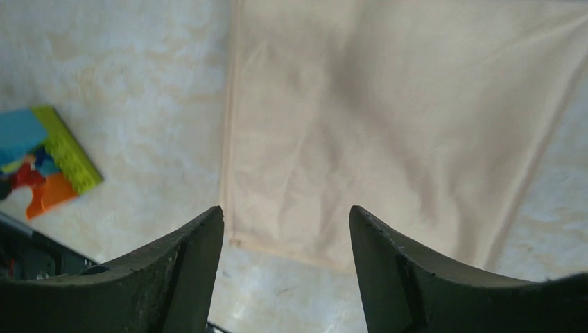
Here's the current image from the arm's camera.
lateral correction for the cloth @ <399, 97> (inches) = right 3.4
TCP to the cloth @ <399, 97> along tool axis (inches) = 4.4
